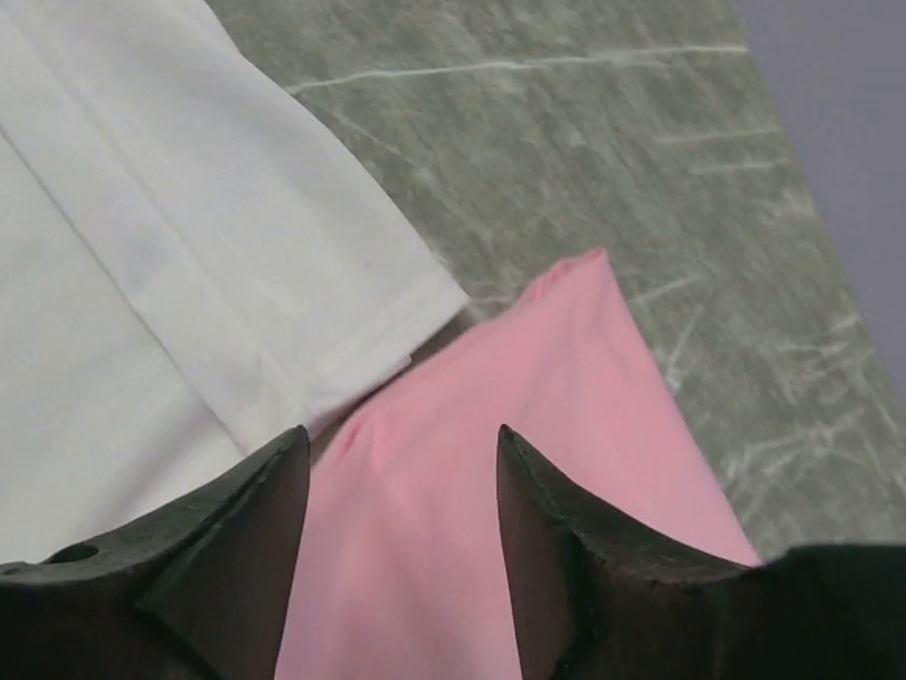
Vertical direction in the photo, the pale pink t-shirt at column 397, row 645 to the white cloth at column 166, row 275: up.
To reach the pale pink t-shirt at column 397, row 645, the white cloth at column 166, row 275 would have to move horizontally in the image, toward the right.
